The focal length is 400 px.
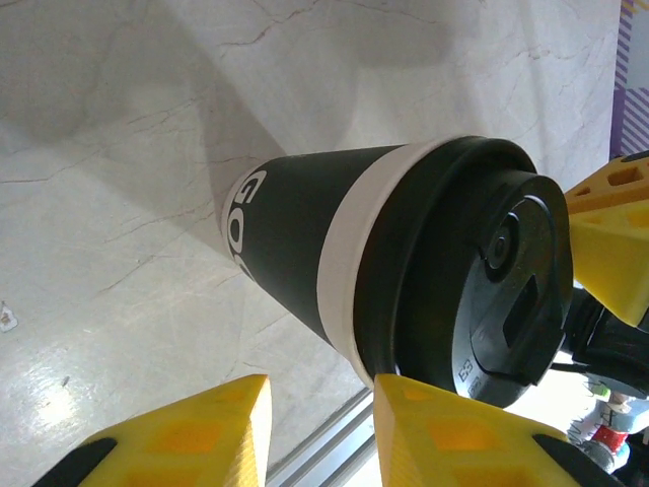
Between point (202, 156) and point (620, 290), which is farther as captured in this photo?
point (202, 156)

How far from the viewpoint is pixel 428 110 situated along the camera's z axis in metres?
0.268

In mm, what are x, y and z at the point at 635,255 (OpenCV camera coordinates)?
(96, 3, 120)

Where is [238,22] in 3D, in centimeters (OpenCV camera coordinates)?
(-3.6, -10.0, 17.8)

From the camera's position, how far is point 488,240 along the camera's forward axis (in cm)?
9.2

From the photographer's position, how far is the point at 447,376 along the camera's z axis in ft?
0.314

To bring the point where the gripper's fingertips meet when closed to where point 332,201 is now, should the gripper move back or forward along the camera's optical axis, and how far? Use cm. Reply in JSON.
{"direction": "forward", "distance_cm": 2.5}

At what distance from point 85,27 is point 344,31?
0.126 metres

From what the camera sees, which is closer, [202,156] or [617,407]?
[202,156]

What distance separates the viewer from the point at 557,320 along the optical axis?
0.132 metres

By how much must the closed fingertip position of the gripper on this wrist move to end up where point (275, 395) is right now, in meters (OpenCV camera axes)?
(-0.027, 0.055, 0.145)

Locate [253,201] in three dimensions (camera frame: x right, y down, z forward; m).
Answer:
(-0.027, -0.018, 0.163)

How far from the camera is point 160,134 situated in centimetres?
16.8

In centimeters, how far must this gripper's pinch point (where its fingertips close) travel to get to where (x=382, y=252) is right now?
3.7

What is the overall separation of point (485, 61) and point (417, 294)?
26.9 centimetres

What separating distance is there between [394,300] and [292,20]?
16.1 centimetres

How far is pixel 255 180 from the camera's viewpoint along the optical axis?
0.574 ft

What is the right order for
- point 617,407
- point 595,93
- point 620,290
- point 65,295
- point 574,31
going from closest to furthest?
1. point 620,290
2. point 65,295
3. point 574,31
4. point 595,93
5. point 617,407

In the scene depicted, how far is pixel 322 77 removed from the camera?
21.1 centimetres

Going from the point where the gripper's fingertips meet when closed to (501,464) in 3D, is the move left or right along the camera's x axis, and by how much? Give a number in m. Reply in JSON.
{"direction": "right", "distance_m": 0.026}

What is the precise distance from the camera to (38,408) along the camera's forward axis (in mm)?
161

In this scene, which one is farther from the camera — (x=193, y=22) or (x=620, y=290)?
(x=193, y=22)

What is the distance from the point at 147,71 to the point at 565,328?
37.4cm

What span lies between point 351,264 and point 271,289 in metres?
0.057

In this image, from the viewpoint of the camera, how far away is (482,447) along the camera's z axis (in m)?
0.062

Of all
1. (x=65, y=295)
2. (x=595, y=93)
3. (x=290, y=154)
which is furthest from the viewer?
(x=595, y=93)

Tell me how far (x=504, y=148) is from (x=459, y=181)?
0.021m
